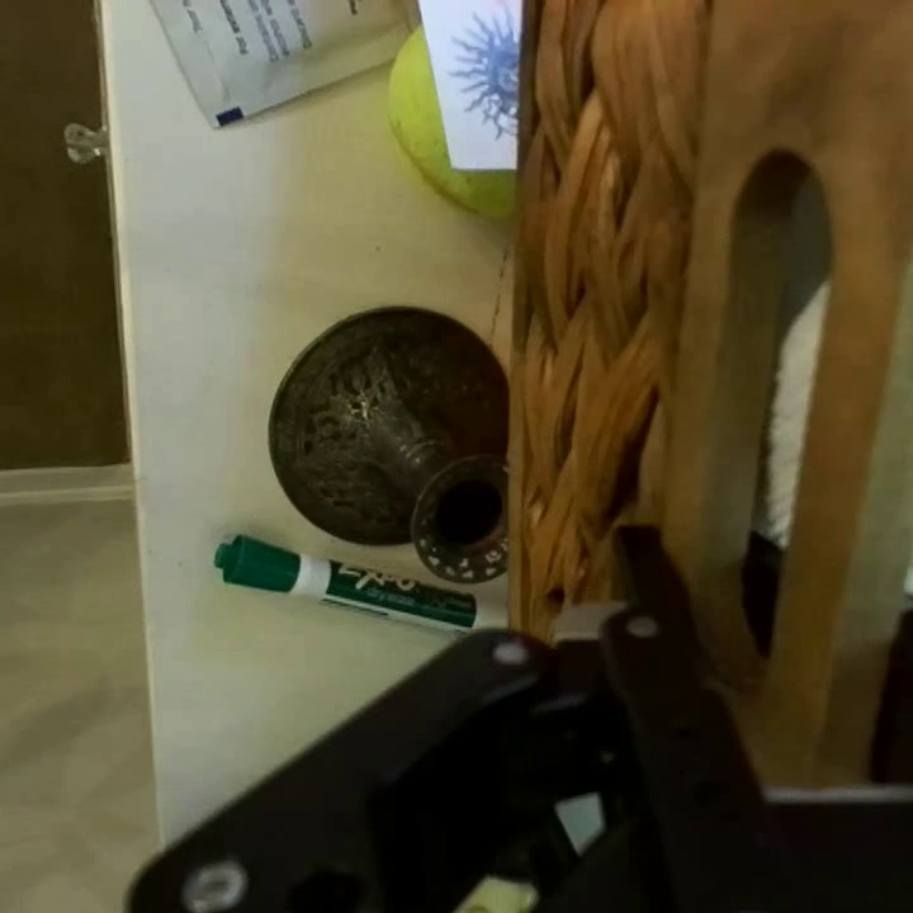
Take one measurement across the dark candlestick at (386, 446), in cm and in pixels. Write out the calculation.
True span: about 9.2 cm
Opposite edges: (384, 545), (390, 307)
Span in pixels = sqrt((390 - 384)^2 + (545 - 307)^2) = 238 px
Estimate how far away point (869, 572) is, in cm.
10.6
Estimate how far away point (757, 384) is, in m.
0.130
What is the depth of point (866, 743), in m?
0.099
